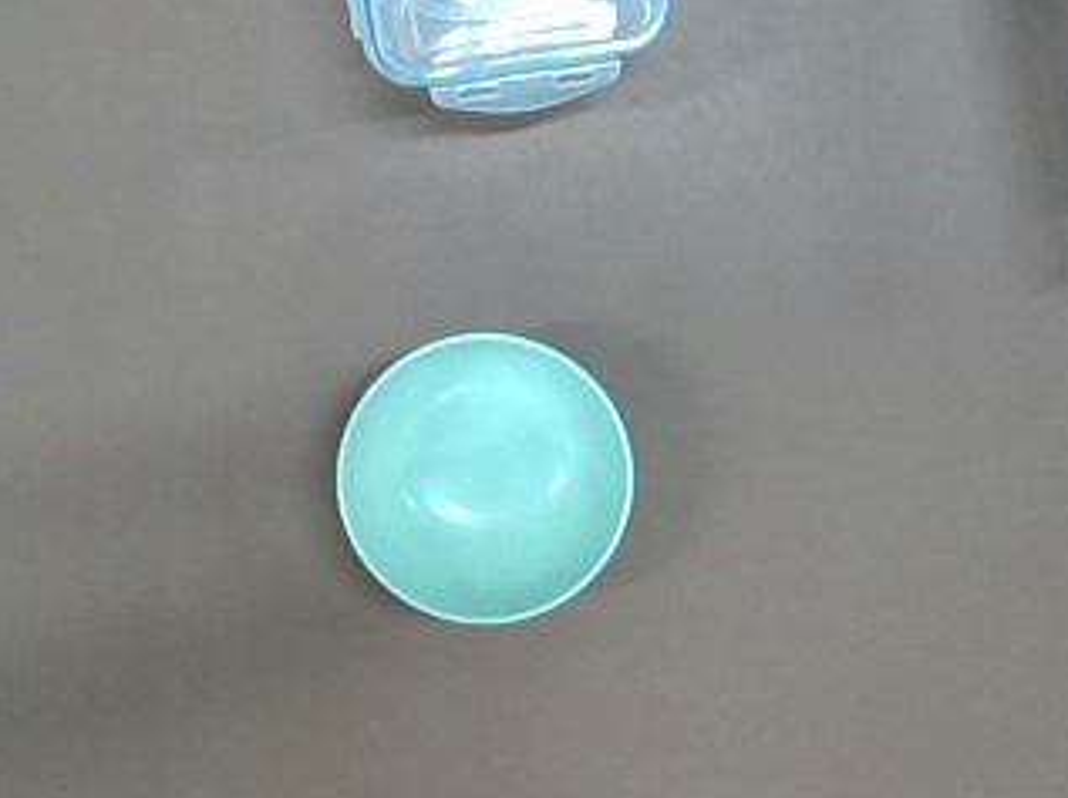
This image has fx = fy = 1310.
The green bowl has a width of 13.6 cm.
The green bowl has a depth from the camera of 62.6 cm.
